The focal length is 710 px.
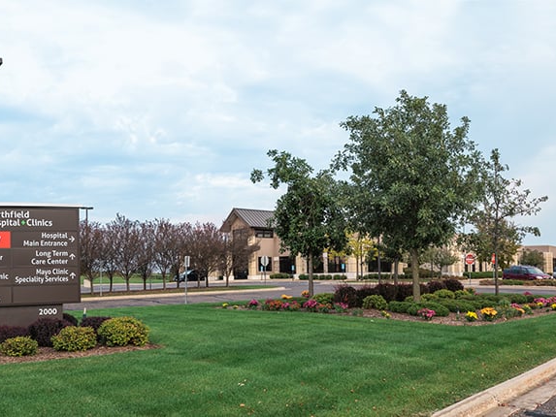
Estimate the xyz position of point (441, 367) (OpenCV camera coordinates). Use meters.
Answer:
(2.56, 2.49, 10.83)

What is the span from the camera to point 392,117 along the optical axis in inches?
884

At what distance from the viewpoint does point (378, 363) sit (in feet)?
36.0

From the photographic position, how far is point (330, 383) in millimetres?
9433

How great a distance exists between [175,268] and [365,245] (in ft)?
64.9

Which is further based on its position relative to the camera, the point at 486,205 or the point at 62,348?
the point at 486,205

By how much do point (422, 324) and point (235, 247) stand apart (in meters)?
34.5

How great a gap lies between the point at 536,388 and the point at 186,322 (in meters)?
9.76

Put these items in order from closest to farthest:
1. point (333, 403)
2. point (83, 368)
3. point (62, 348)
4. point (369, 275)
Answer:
point (333, 403), point (83, 368), point (62, 348), point (369, 275)

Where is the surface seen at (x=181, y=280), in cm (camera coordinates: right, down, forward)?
(-923, 705, 7071)

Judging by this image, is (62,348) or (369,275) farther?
(369,275)

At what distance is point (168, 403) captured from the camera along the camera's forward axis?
27.4 feet

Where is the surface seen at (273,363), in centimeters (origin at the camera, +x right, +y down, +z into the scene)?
(-6, 239, 1102)

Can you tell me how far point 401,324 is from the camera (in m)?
17.2

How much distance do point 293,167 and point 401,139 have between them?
6.22 metres

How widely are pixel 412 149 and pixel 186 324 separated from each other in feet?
29.2

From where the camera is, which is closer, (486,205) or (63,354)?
(63,354)

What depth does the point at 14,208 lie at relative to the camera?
14390 mm

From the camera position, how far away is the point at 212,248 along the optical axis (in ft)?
156

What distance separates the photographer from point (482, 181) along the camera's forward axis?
23.0 metres

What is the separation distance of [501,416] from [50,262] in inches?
375

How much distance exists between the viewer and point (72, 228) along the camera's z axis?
14687mm

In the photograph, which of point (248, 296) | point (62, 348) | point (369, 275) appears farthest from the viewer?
point (369, 275)
